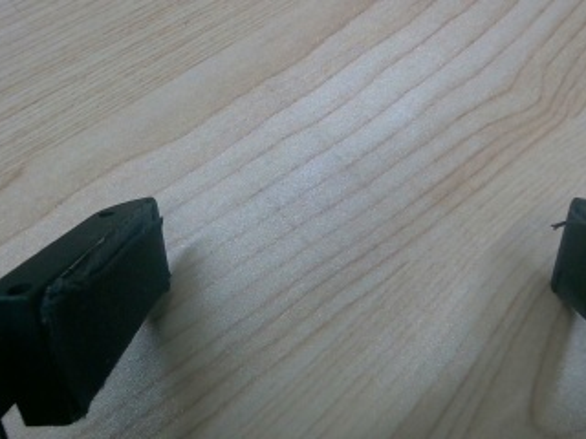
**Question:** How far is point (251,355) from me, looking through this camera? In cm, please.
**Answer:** Approx. 9.0 cm

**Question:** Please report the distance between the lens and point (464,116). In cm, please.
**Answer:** Approx. 10.8 cm

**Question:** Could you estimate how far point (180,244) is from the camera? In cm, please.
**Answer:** Approx. 10.1 cm

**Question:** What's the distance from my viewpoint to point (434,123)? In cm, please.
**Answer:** Approx. 10.8 cm

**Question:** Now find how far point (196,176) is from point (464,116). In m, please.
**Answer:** Approx. 0.075 m

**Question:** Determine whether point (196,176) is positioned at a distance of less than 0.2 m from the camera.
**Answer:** Yes

